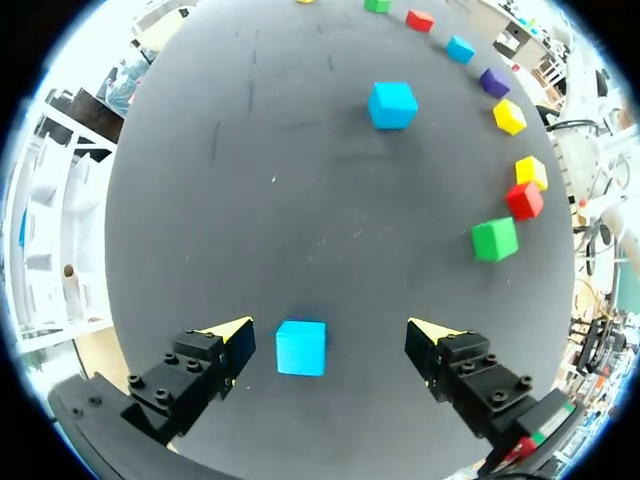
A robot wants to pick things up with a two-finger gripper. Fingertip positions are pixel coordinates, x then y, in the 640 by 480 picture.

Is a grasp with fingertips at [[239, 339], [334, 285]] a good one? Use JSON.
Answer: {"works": false, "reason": "slips"}

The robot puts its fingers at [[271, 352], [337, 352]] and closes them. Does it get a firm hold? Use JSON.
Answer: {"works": true}

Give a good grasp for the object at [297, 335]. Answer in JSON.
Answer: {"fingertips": [[269, 339], [339, 342]]}

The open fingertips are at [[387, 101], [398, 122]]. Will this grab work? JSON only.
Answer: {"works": false, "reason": "too_narrow"}

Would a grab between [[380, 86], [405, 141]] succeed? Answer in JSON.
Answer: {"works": true}

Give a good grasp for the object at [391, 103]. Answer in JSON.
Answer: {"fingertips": [[351, 125], [429, 125]]}

